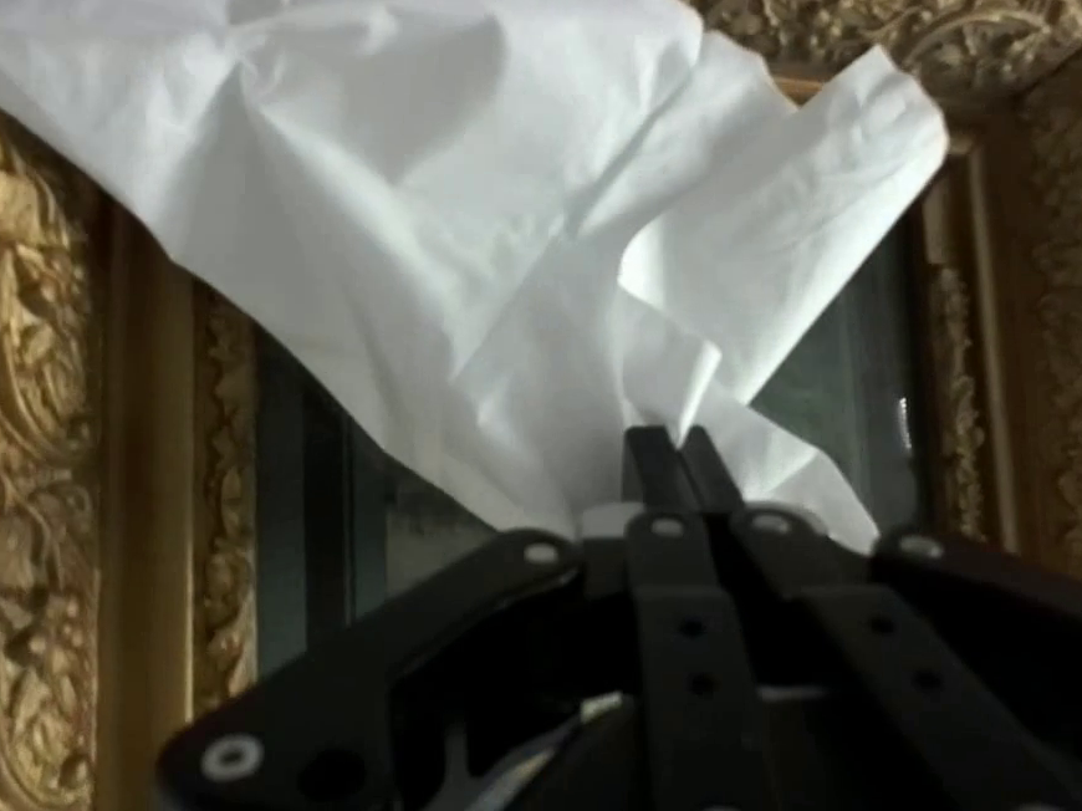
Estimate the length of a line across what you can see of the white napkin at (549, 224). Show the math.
Actual size ≈ 14.5 cm
Endpoints: (30, 129), (846, 279)
Size in the image = √((846 - 30)² + (279 - 129)²) = 830 px
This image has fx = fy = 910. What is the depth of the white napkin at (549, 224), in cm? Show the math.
Distance from the camera = focal length × actual size / size in the image = 910 × 14.5 / 830 = 15.9 cm
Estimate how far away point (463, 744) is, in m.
0.107
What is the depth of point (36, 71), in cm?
14.9
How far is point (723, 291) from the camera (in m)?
0.165
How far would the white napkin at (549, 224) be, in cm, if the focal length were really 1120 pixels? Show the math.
Distance from the camera = focal length × actual size / size in the image = 1120 × 14.5 / 830 = 19.6 cm
